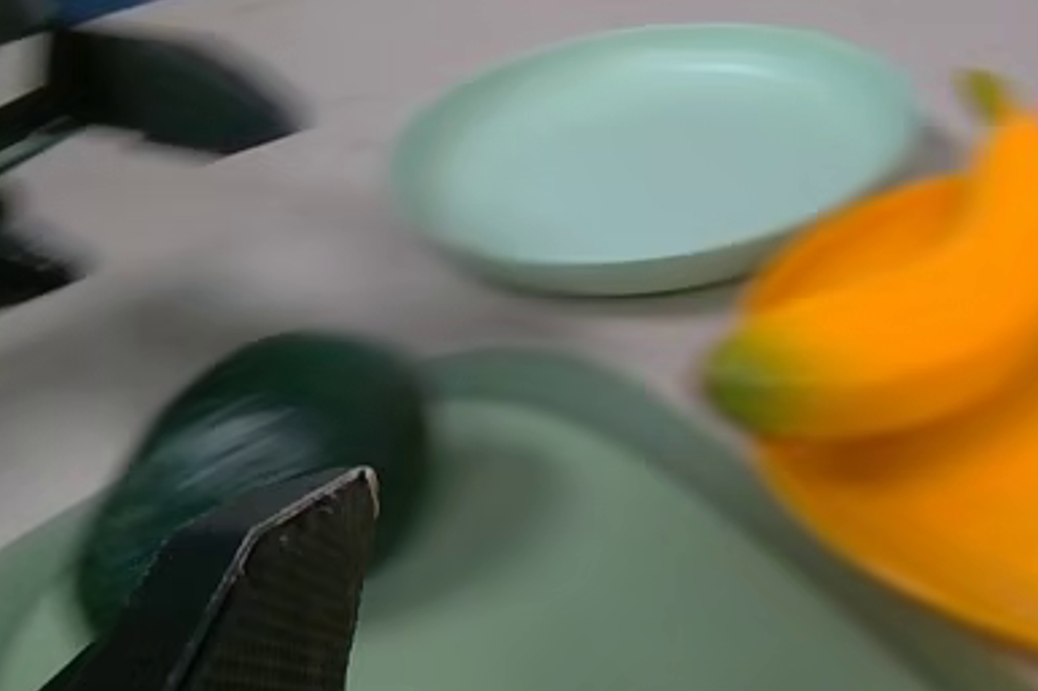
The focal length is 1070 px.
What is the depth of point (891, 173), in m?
0.348
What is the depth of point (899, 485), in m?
0.247
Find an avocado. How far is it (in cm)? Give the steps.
Pixel: (302, 401)
Opposite edges: (101, 501), (429, 429)
Span in pixels = √((429 - 101)² + (501 - 429)²) = 336 px
True span ≈ 7.0 cm
Distance from the camera = focal length · true span / span in pixels = 1070 · 7.0 / 336 = 22.3 cm
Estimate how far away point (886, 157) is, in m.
0.353
